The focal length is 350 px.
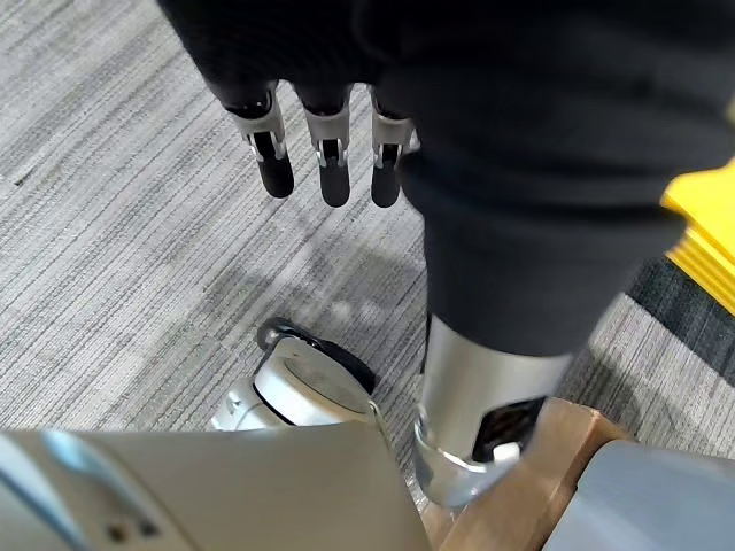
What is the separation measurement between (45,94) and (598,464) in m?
0.92

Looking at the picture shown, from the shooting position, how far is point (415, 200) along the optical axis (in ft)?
0.21

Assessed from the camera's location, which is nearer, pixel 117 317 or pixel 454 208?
pixel 454 208

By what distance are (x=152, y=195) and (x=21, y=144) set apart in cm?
21.7

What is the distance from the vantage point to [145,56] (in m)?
0.56

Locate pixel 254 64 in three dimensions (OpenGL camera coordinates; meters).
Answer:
(-0.025, 0.044, -0.070)

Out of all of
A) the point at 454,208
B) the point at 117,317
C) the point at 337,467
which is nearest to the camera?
the point at 454,208

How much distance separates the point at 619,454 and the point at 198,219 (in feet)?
2.03

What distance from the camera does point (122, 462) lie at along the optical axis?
0.08m

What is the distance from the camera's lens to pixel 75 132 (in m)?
0.54

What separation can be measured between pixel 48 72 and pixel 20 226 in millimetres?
256

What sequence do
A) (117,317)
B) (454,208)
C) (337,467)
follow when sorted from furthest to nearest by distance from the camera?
(117,317), (337,467), (454,208)

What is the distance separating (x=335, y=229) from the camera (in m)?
0.54

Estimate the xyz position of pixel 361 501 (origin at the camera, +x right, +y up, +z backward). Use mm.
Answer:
(-6, -82, -132)

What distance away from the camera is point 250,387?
238 millimetres

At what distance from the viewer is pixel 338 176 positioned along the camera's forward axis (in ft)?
0.58

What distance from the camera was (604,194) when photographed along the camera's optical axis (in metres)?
0.05

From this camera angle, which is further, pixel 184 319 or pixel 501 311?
pixel 184 319

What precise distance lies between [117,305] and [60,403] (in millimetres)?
150

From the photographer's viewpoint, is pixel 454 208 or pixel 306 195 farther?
pixel 306 195

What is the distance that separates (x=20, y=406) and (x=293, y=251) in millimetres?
429

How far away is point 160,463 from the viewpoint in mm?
87

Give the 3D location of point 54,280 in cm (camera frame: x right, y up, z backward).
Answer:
(-46.9, 0.6, -50.2)
